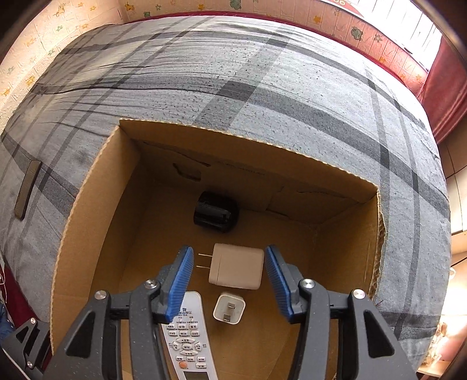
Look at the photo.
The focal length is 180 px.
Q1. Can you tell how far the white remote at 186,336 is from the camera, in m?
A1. 0.141

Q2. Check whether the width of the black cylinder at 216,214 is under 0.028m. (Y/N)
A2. N

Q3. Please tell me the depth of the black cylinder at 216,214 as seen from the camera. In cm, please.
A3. 17.4

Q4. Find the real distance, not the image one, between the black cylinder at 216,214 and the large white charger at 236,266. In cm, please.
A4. 5.3

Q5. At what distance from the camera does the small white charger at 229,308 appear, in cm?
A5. 14.7

